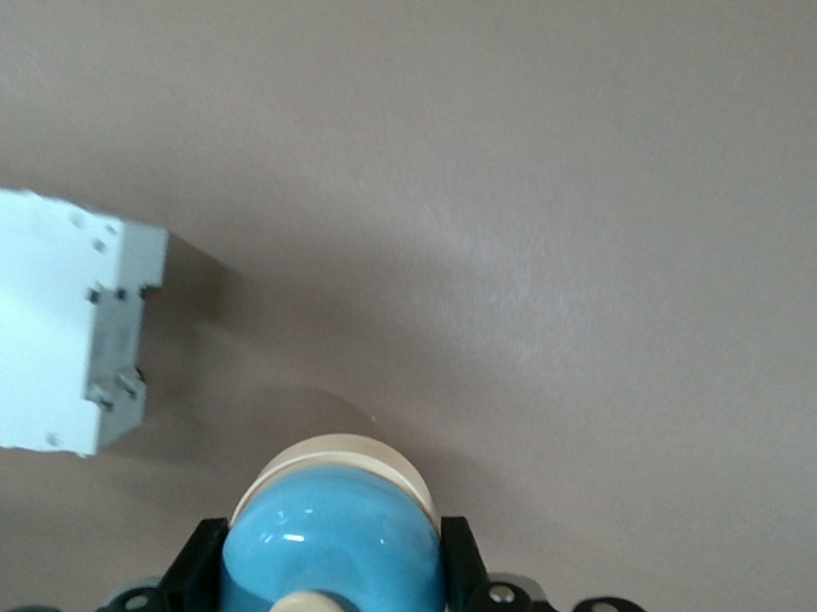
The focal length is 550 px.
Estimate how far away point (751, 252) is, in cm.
19.1
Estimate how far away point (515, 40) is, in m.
0.183
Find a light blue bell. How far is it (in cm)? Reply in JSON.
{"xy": [334, 574], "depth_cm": 12.0}
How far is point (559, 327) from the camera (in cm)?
19.5
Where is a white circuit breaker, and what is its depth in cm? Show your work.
Pixel: (41, 332)
Edges: (10, 446), (46, 197)
Apparent size = sqrt((46 - 10)**2 + (446 - 197)**2) = 252 px
Real size ~ 7.7 cm
Depth = focal length * real size / apparent size = 550 * 7.7 / 252 = 16.8 cm
